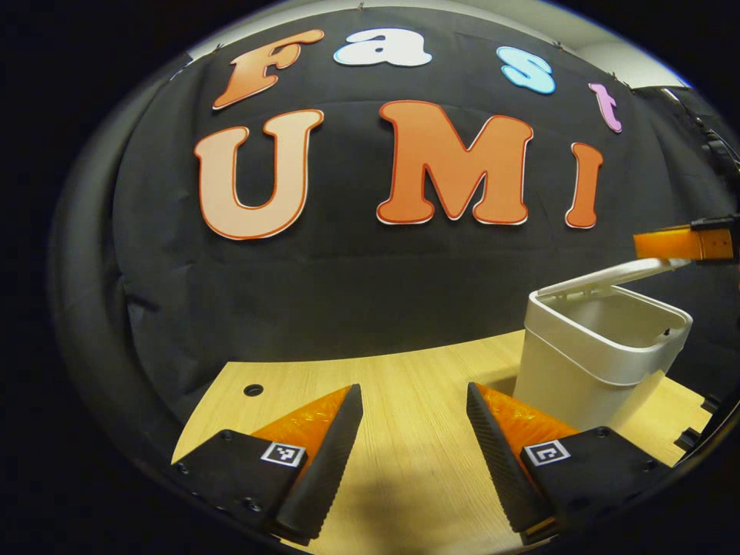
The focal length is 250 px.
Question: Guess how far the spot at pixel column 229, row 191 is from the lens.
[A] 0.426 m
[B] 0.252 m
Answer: A

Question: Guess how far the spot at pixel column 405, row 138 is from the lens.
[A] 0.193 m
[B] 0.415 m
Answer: B

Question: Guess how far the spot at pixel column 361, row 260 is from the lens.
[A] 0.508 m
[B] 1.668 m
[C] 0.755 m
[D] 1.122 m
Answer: A

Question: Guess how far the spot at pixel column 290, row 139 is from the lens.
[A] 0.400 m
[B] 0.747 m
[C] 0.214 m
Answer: A

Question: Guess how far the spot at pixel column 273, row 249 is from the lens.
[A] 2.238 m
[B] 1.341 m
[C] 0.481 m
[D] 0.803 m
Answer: C

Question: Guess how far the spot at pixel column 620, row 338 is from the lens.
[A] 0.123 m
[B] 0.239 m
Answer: B

